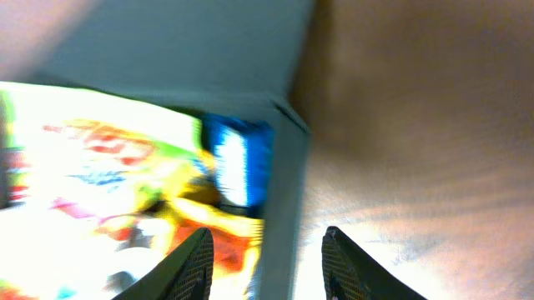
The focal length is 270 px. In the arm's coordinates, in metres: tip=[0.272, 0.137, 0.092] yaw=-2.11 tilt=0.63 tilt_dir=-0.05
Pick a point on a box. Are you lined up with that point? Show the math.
Box: at (178, 53)
Where the gripper would land if it went straight down: (313, 214)
Error right in the picture ≈ -0.120 m
Error up in the picture ≈ 0.139 m
Picture right, in the arm's axes = (cos(yaw), sin(yaw)) = (cos(-2.11), sin(-2.11)) = (-0.513, -0.858)
Picture up, in the arm's axes = (-sin(yaw), cos(yaw)) = (0.858, -0.513)
Move = error right × picture right + error up × picture up = -0.120 × (-0.513, -0.858) + 0.139 × (0.858, -0.513) = (0.181, 0.032) m
New position = tip + move = (0.272, 0.137) + (0.181, 0.032) = (0.453, 0.169) m
Distance to move = √(0.181² + 0.032²) = 0.184 m
Lined up (within 0.02 m)? 0.184 ≥ 0.02, so no
